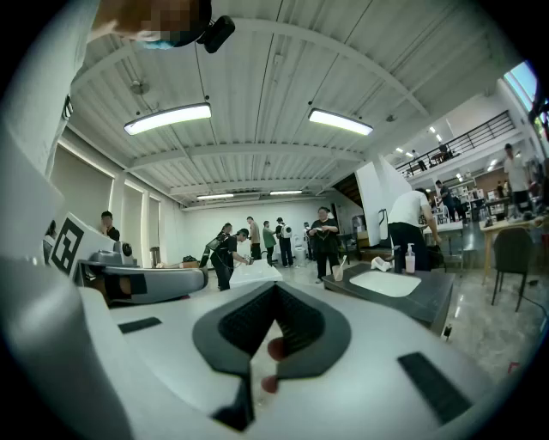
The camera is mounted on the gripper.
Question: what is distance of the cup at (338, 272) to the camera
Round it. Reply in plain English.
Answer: Seen from the camera, the cup at (338, 272) lies at a depth of 0.8 m.

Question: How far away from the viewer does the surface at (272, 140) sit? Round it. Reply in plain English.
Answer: The distance from the camera to the surface at (272, 140) comes out to 2.1 m.

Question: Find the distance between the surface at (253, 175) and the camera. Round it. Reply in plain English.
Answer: Seen from the camera, the surface at (253, 175) lies at a depth of 3.4 m.

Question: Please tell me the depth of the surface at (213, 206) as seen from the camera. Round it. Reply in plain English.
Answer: The camera is separated from the surface at (213, 206) by 4.3 m.

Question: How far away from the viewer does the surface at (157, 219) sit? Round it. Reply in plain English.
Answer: The distance from the camera to the surface at (157, 219) is 3.0 m.

